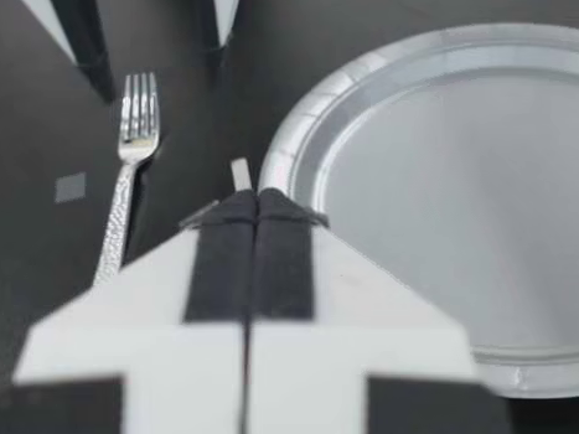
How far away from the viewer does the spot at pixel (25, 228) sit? The spot at pixel (25, 228) sits about 0.47 m away.
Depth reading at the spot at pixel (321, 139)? Somewhere near 0.47 m.
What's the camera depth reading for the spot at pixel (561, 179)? It's roughly 0.43 m from the lens.
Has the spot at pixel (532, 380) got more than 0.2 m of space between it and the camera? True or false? true
